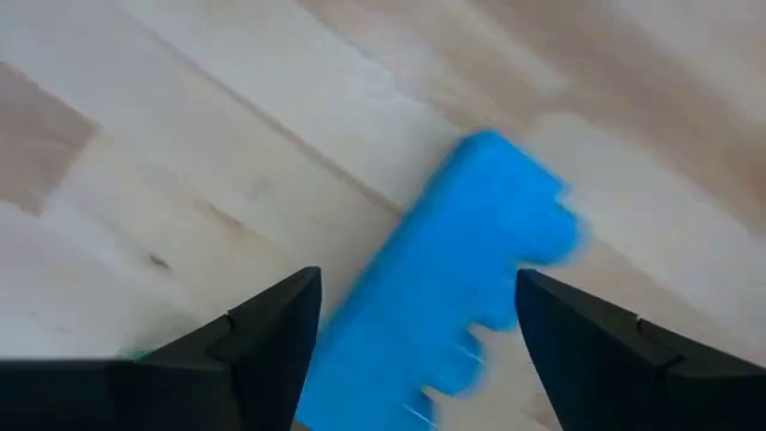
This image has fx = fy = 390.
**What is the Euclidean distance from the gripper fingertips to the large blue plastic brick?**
0.048 m

